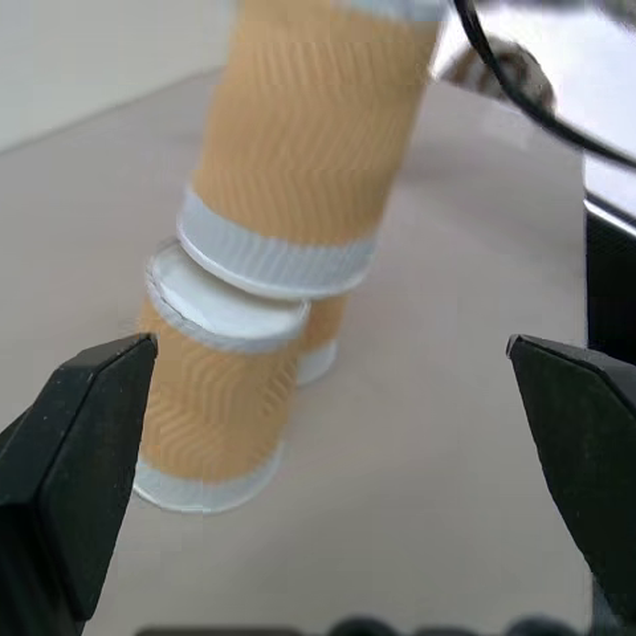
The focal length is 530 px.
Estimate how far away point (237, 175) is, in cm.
15.3
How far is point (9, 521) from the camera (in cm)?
5.7
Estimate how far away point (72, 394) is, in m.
0.071
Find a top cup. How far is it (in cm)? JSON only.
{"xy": [301, 147], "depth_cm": 14.5}
